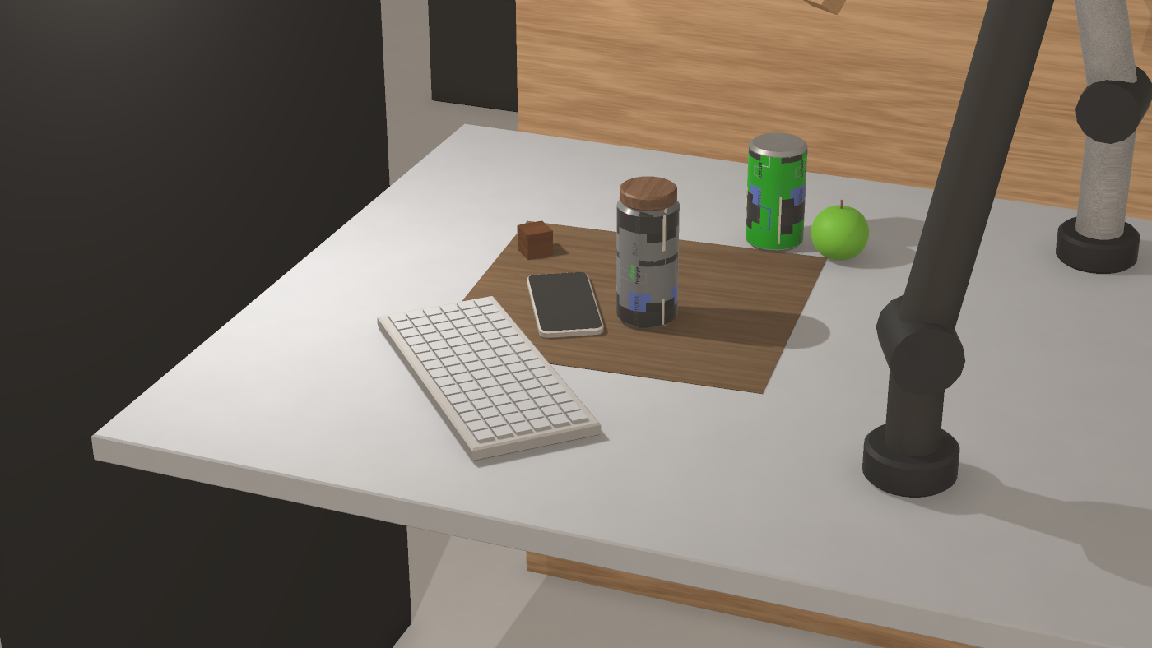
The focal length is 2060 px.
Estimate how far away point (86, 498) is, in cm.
220.9
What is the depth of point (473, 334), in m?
2.125
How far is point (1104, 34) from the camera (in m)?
2.184
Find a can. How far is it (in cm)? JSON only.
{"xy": [776, 192], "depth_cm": 230.0}
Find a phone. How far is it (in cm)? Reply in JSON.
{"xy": [564, 305], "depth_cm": 220.0}
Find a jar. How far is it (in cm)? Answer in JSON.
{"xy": [648, 252], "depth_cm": 212.1}
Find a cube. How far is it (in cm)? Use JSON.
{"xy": [535, 240], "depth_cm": 231.5}
